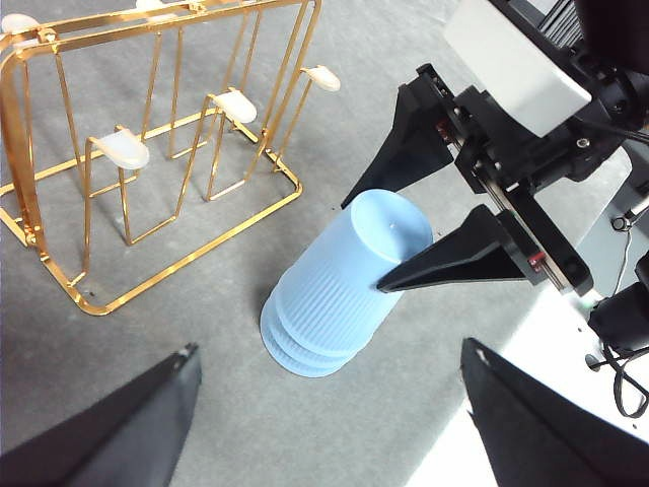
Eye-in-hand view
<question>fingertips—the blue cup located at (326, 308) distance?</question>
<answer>Distance is 17.7 centimeters.</answer>
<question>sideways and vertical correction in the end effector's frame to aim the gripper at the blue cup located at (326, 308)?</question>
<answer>The gripper should go 0.5 centimeters to the left and 7.4 centimeters down.</answer>
